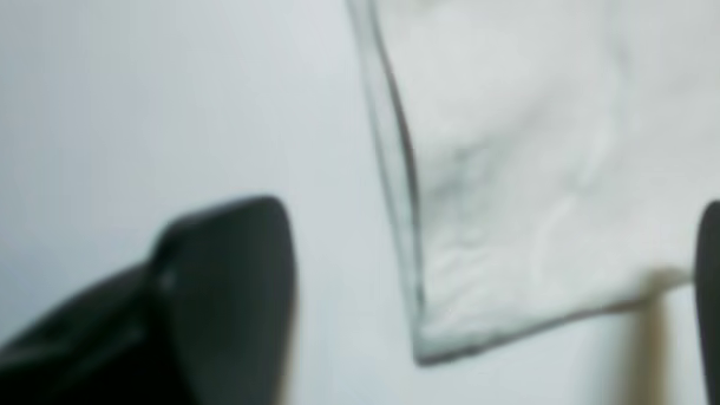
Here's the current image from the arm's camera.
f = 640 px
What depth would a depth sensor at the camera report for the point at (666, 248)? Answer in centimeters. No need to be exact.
13 cm
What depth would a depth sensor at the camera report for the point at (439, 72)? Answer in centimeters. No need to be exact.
13 cm
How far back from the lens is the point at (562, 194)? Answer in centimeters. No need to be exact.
13 cm
